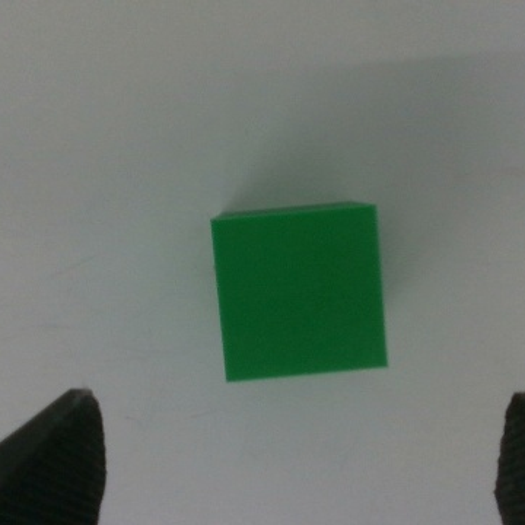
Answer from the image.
Q1. What is the distance between the camera and the green cube near (299, 293) (centimeters)?
A1. 19.6 centimeters

Q2. what sideways move puts the gripper in line with the green cube near (299, 293) (centimeters)?
A2. 0.4 centimeters right

